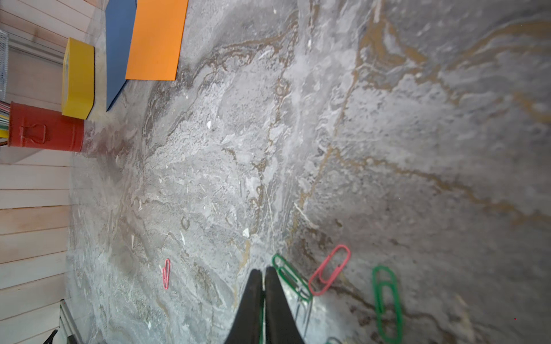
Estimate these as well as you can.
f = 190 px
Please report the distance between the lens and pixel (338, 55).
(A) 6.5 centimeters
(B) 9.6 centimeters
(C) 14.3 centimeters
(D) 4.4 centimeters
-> (B)
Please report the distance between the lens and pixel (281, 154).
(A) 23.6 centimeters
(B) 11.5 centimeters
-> (B)
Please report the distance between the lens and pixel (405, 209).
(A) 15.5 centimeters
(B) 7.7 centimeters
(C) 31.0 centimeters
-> (B)
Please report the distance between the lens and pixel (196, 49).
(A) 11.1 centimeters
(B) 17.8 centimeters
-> (B)
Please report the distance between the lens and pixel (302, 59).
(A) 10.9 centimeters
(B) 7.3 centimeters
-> (A)
